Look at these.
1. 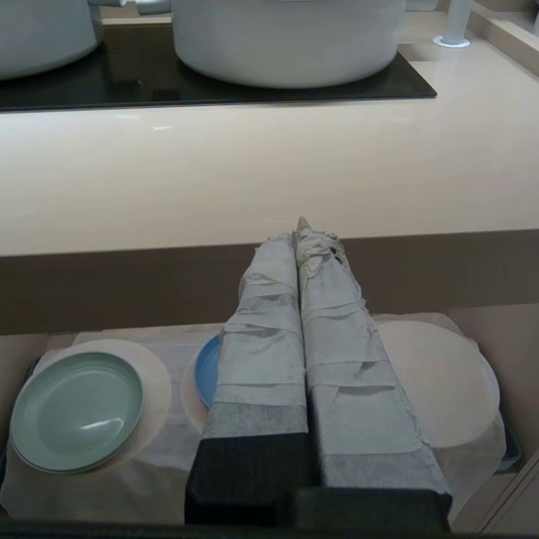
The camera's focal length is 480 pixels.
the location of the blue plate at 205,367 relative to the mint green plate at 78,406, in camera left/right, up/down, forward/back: 18.8 cm right, 5.3 cm up and 3.1 cm forward
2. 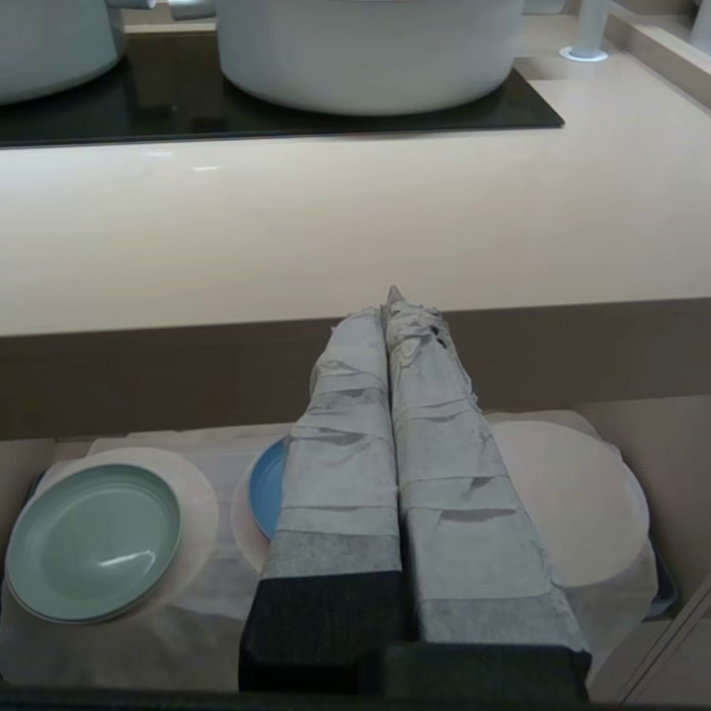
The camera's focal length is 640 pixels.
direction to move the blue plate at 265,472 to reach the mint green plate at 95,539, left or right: left
